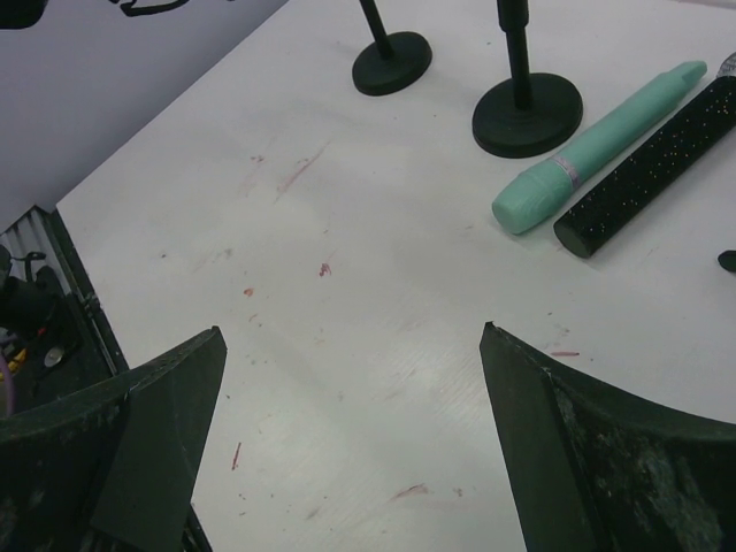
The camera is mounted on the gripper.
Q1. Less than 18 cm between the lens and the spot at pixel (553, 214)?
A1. No

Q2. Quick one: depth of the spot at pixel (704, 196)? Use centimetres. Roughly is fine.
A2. 36 cm or so.

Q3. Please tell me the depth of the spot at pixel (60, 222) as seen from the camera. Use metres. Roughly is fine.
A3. Its depth is about 0.73 m.

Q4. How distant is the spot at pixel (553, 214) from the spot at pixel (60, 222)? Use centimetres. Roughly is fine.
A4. They're about 75 cm apart.

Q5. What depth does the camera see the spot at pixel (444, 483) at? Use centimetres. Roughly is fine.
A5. The camera is 33 cm from the spot at pixel (444, 483).

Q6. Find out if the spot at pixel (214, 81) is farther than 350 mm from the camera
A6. Yes

